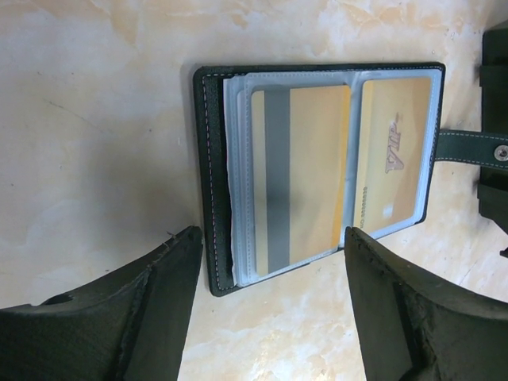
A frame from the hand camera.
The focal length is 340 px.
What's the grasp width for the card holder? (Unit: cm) 9.7
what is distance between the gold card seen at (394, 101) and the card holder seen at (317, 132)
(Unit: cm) 5.4
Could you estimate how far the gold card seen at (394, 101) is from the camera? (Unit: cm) 18.1
